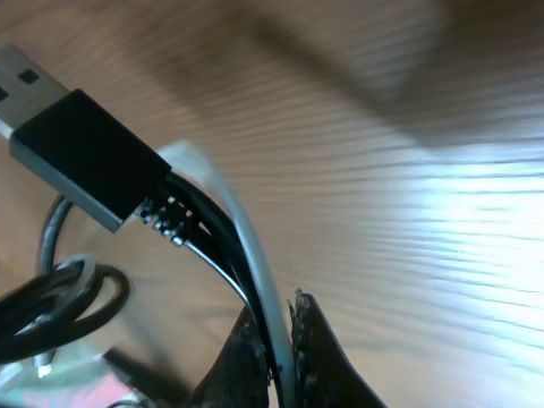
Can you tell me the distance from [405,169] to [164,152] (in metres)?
0.130

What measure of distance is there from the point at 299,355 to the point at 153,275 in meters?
0.256

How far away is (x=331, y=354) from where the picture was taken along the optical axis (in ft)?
0.224

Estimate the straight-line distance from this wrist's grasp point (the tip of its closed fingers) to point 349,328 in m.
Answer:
0.098

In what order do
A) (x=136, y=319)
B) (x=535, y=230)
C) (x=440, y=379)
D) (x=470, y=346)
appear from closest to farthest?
(x=535, y=230) < (x=470, y=346) < (x=440, y=379) < (x=136, y=319)

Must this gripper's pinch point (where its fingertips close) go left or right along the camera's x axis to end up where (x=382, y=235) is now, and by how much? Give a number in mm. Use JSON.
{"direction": "right", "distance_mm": 42}

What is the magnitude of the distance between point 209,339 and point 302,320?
247 mm

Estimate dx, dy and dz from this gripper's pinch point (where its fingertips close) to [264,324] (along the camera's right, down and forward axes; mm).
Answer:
(-2, -7, -12)

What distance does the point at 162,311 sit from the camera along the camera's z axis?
0.341 meters

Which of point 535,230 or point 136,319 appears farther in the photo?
point 136,319

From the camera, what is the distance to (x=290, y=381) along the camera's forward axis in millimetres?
77

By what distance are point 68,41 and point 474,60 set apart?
20.2 cm

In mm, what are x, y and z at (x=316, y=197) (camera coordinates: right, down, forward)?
(18, -3, 150)

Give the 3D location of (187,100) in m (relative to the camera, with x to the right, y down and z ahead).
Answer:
(-0.038, -0.047, 0.167)

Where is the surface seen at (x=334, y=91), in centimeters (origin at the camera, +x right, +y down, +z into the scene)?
(2.1, -3.7, 12.0)

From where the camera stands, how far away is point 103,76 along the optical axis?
197 millimetres

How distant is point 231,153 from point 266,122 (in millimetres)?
29

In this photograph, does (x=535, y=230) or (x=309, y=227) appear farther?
(x=309, y=227)

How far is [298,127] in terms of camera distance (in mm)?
137

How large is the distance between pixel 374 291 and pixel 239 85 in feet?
0.335

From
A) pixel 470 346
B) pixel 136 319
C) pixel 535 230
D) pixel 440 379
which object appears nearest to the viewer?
pixel 535 230

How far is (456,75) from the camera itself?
0.096 meters

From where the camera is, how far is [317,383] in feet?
0.205

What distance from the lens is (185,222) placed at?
0.099 meters

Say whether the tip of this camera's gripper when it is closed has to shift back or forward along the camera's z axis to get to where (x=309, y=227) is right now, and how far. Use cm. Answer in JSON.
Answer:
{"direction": "forward", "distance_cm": 6.6}

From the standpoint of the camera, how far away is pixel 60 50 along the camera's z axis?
0.688 feet

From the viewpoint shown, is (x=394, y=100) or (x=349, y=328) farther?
(x=349, y=328)
